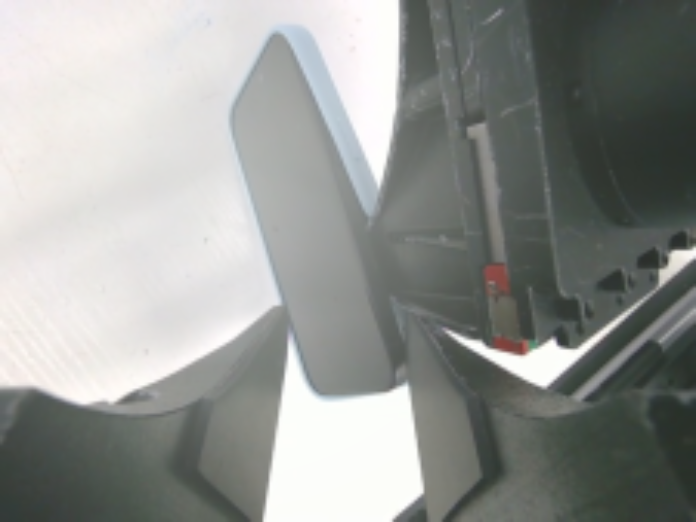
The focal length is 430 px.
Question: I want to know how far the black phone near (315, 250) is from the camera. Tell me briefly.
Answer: 171 millimeters, roughly.

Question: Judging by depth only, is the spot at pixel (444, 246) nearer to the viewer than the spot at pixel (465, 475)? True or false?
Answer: False.

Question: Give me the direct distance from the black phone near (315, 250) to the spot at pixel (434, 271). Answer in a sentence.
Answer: My estimate is 58 millimeters.

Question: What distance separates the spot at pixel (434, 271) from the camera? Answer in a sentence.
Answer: The spot at pixel (434, 271) sits about 130 millimeters away.

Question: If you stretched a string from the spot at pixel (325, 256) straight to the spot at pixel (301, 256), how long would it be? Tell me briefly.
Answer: About 19 millimeters.

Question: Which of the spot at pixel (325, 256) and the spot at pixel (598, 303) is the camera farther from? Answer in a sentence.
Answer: The spot at pixel (325, 256) is more distant.

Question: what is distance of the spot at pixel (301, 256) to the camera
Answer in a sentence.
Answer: The spot at pixel (301, 256) sits about 182 millimeters away.

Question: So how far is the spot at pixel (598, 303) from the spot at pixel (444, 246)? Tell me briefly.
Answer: Around 51 millimeters, point to point.

